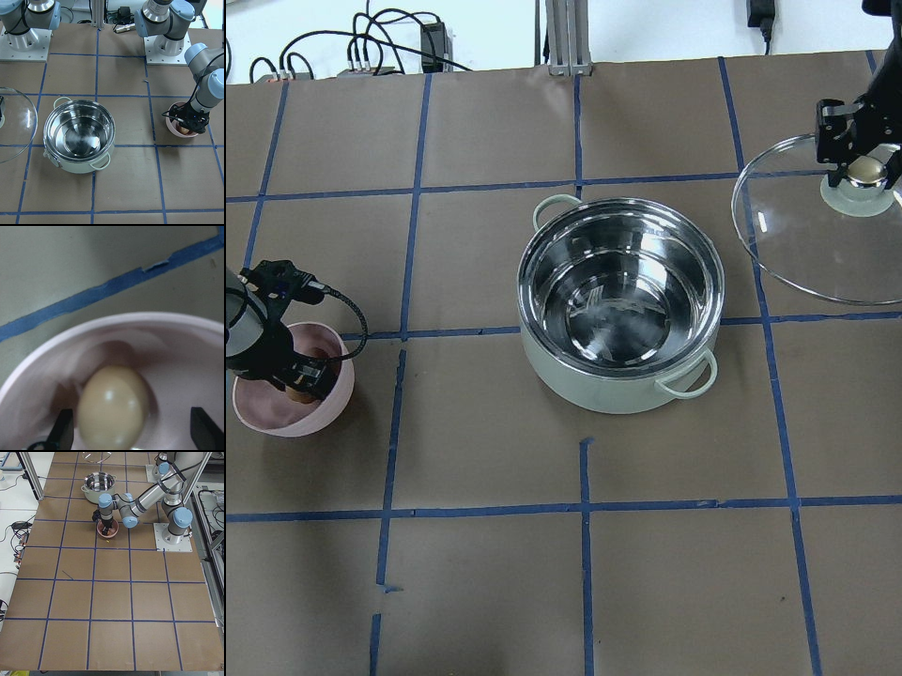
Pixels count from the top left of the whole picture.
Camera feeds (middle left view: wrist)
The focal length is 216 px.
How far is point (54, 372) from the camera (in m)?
0.15
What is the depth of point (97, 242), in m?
0.14
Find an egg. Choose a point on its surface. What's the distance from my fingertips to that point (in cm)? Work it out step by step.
Where the fingertips would meet: at (131, 416), depth ~ 16.0 cm
Egg: at (110, 408), depth ~ 14.4 cm
Ahead = object depth - fingertip depth = 14.4 - 16.0 = -1.6 cm
Right of the fingertips ~ -1.5 cm
Down from the fingertips ~ -1.1 cm
Distance = sqrt(ahead**2 + right**2 + down**2) = sqrt((-1.6)**2 + (-1.5)**2 + (-1.1)**2) = 2.5 cm
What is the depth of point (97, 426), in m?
0.14
